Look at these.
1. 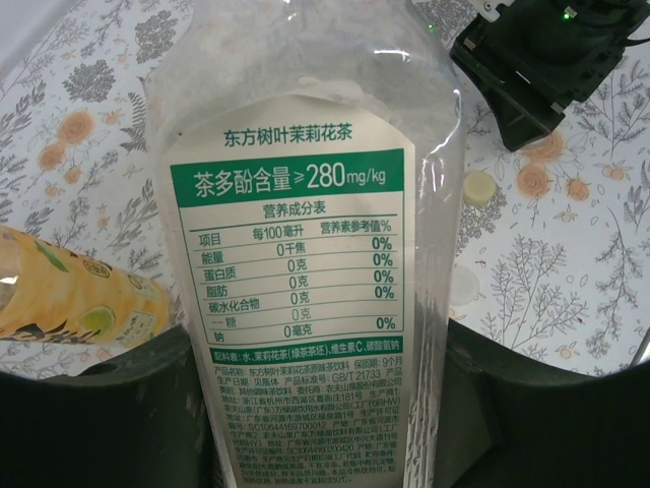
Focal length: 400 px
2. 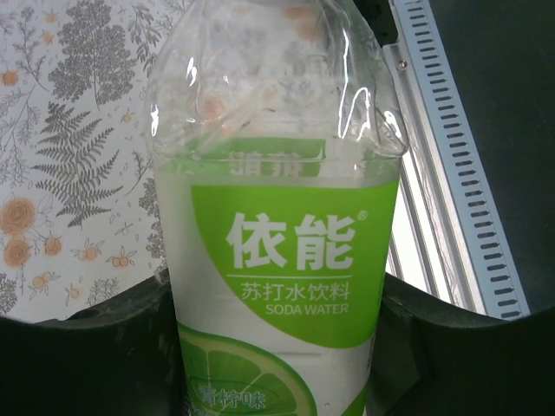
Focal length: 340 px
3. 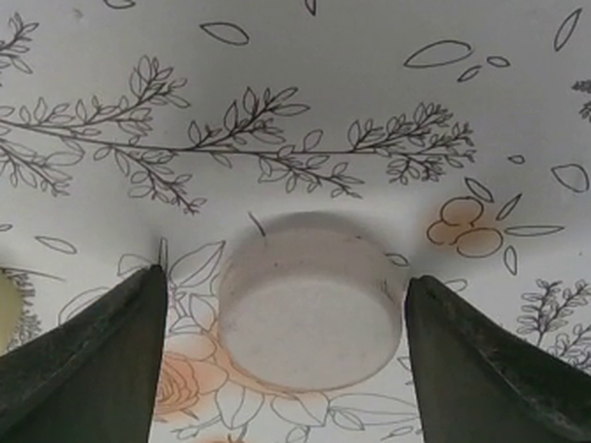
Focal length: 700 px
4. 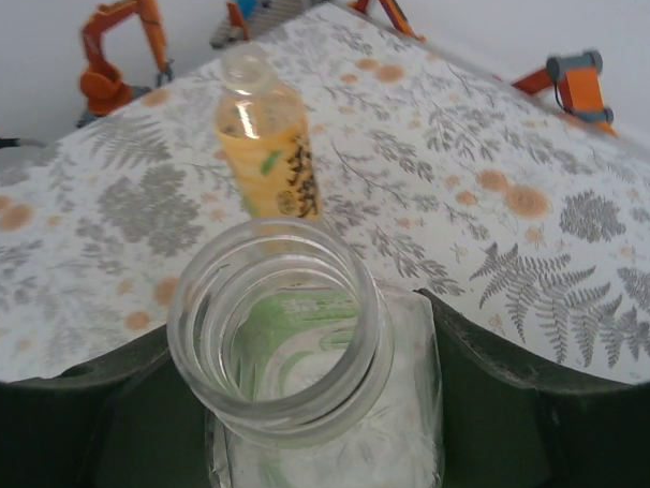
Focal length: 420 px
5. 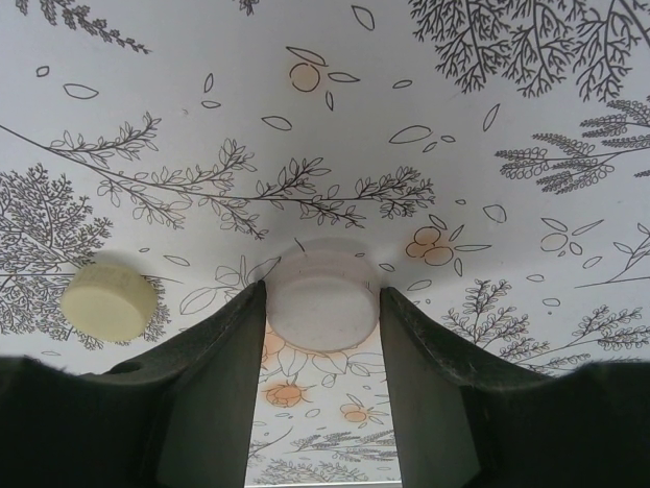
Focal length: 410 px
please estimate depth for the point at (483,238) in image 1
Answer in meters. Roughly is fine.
0.36 meters.
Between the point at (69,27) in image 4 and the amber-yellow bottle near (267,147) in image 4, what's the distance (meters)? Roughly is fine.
0.48 meters.
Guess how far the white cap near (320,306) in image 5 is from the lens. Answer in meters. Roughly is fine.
0.14 meters.
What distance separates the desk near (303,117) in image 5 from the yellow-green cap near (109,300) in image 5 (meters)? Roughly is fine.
0.09 meters.
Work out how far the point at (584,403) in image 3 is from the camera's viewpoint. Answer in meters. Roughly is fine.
0.08 meters.
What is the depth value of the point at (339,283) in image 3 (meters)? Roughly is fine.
0.14 meters.
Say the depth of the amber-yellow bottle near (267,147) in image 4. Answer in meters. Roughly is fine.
0.27 meters.
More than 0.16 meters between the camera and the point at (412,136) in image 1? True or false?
False.
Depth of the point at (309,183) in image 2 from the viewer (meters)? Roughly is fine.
0.06 meters.
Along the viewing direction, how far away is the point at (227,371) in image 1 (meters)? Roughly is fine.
0.08 meters.
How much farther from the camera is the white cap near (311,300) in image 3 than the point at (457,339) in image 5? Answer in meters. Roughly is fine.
0.05 meters.
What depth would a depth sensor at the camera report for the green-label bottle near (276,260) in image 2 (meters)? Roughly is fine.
0.07 meters.
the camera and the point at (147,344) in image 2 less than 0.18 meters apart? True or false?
True.
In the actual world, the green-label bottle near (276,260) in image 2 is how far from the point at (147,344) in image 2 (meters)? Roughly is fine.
0.03 meters.
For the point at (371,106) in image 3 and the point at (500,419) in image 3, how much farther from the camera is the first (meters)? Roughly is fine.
0.04 meters.
